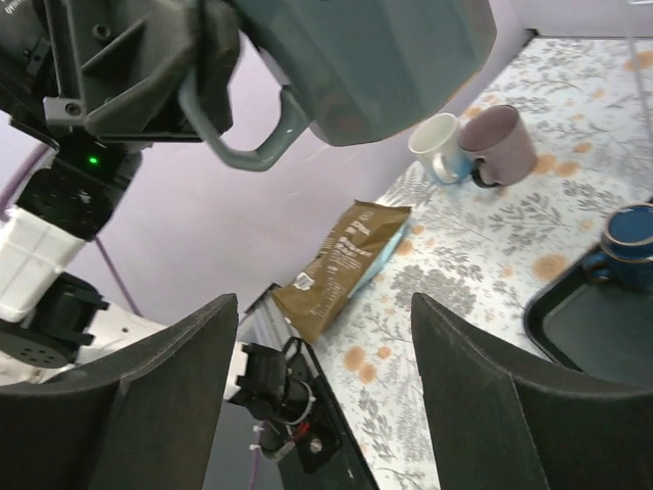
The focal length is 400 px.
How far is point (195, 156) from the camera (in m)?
0.70
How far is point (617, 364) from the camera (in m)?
0.39
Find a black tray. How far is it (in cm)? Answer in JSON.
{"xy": [593, 327], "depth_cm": 42.3}
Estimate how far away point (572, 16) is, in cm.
68.1
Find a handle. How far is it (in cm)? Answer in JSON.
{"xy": [293, 121], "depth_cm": 14.9}
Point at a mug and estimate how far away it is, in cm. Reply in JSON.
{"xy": [495, 140], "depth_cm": 56.6}
